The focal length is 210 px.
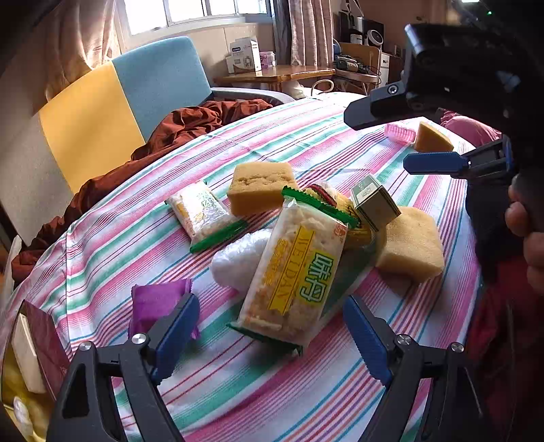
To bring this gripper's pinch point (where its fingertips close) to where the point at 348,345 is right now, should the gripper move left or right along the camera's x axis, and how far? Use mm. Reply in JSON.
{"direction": "right", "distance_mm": 57}

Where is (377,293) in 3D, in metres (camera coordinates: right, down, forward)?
(0.089, 0.047, 0.153)

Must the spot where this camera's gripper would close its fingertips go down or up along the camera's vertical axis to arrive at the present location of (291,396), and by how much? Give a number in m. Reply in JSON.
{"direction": "down", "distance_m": 0.074}

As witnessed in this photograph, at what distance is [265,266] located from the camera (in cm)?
13.3

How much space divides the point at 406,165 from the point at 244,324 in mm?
181

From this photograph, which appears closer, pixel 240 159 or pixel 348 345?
pixel 348 345

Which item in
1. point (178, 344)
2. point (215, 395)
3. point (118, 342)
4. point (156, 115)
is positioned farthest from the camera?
point (156, 115)

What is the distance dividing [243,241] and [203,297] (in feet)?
0.209

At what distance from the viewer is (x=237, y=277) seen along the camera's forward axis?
0.494 ft

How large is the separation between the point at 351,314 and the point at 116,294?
0.221 metres

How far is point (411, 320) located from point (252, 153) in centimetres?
30.7

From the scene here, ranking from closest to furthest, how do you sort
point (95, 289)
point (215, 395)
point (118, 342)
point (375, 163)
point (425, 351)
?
point (425, 351) < point (215, 395) < point (118, 342) < point (95, 289) < point (375, 163)

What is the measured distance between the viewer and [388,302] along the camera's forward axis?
0.482 feet

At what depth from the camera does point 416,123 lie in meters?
0.369

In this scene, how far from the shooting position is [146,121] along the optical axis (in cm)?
64.5

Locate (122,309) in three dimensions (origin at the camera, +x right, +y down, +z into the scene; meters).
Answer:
(-0.149, 0.072, 0.162)

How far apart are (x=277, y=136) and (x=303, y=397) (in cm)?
37.4

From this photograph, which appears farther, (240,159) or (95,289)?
(240,159)

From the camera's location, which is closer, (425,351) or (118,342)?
(425,351)

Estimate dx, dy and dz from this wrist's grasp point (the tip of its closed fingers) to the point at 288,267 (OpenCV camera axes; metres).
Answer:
(0.012, -0.016, 0.002)

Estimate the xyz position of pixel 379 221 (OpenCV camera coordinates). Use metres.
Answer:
(0.089, -0.013, 0.155)

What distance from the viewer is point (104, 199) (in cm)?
29.0

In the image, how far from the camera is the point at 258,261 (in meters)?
0.149

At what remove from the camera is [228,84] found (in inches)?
35.97

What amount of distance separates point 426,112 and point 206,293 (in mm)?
198

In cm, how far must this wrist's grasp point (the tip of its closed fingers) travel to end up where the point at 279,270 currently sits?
1.6

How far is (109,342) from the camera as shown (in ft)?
0.458
